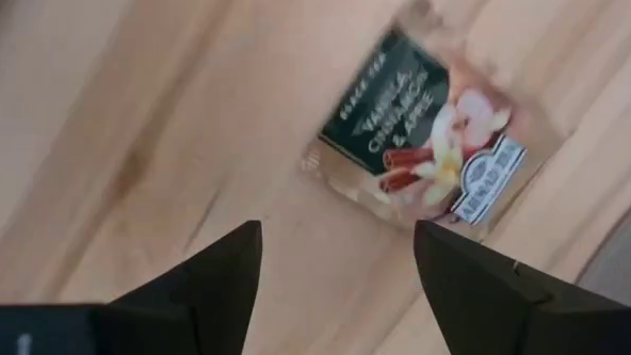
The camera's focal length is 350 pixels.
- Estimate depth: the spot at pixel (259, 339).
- 12.2 cm
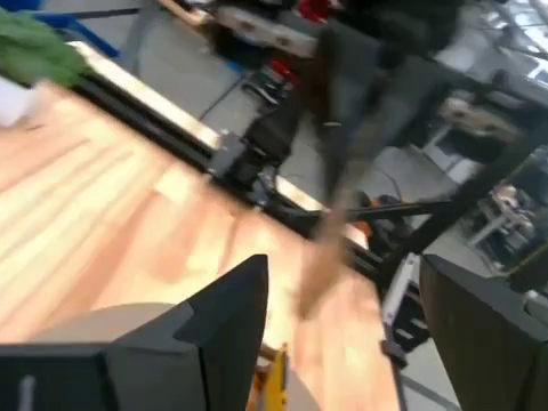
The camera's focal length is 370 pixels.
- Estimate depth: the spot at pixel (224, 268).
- 53.5 cm
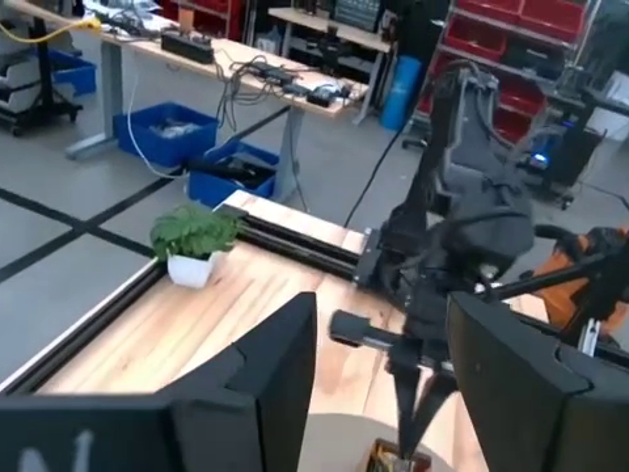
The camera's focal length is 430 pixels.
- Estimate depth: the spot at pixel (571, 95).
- 346.9 cm
